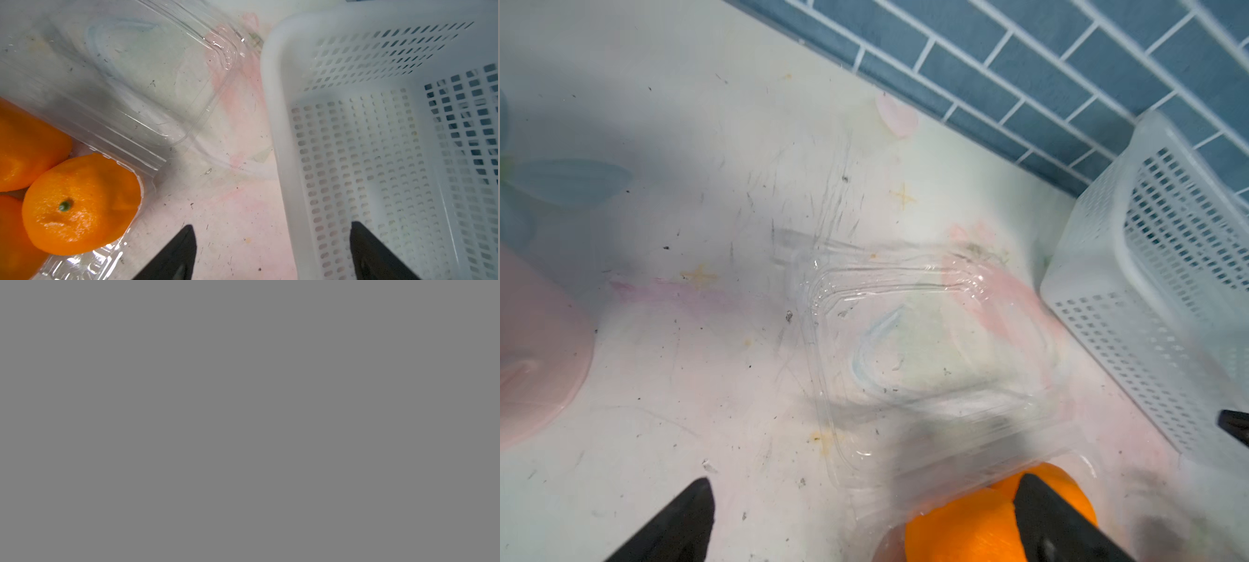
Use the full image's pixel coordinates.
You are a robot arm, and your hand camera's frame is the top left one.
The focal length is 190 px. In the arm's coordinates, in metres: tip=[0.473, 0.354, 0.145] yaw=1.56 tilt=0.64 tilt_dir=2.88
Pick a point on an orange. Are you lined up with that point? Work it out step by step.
Orange: at (77, 203)
Where the gripper would land if it went straight down: (247, 186)
Offset right in the image ≈ -0.134 m
Offset up in the image ≈ 0.001 m
Image right, in the arm's axes = (cos(yaw), sin(yaw)) = (cos(1.56), sin(1.56)) = (0.011, 1.000)
Image up, in the arm's axes = (-sin(yaw), cos(yaw)) = (-1.000, 0.011)
Move = offset right × image right + offset up × image up = -0.134 × (0.011, 1.000) + 0.001 × (-1.000, 0.011) = (-0.002, -0.134) m
New position = tip + move = (0.473, 0.354) + (-0.002, -0.134) = (0.471, 0.220) m
Length of the move = √((-0.002)² + (-0.134)²) = 0.134 m
Lined up (within 0.02 m)? 0.134 ≥ 0.02, so no
